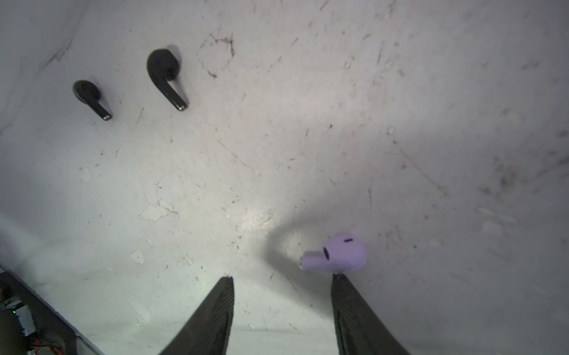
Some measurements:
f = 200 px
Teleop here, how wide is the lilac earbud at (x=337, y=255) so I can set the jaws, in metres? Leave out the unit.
0.015
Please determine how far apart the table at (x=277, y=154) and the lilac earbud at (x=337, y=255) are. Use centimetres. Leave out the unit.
5.2
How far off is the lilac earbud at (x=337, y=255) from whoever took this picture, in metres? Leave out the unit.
0.088
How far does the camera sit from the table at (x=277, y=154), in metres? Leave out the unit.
0.101
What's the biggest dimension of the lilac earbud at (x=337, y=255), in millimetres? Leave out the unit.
32
